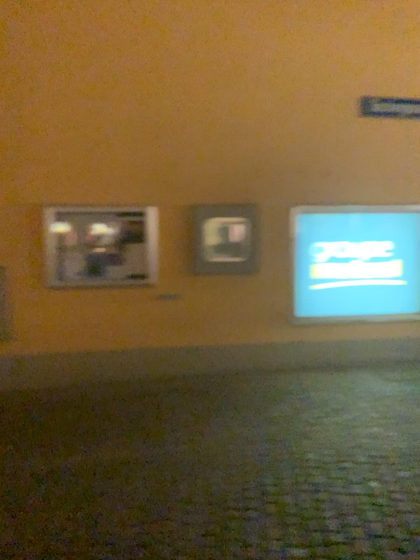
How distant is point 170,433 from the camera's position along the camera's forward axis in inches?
143

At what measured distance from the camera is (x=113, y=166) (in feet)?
15.3

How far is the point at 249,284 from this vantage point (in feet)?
16.3

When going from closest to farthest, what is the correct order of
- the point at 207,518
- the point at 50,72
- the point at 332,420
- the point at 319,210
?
the point at 207,518
the point at 332,420
the point at 50,72
the point at 319,210

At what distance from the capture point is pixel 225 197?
4.85 metres

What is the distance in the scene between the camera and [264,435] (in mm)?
3537

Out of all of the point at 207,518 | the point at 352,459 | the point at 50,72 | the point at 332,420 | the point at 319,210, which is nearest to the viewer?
the point at 207,518

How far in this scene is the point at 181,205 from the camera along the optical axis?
4.80 meters

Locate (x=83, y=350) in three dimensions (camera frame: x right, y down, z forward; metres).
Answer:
(-1.27, 0.77, 4.78)

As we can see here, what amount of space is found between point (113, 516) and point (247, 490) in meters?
0.78

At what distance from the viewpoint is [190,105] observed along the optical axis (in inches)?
185

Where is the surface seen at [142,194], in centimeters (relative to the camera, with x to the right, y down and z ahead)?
(-67, -79, 473)

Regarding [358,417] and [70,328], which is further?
[70,328]

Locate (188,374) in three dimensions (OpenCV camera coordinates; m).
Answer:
(-0.22, 1.03, 4.88)

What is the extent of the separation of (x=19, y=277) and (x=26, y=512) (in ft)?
8.22

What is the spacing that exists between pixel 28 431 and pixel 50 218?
197 cm

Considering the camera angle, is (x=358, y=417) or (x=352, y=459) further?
(x=358, y=417)

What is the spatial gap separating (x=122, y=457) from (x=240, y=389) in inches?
60.0

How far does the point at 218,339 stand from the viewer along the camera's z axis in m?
5.00

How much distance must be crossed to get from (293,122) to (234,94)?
0.67 metres

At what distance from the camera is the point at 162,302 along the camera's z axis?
486 cm

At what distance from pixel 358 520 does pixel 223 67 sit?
4.07 metres

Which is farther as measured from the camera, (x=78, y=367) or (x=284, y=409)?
(x=78, y=367)
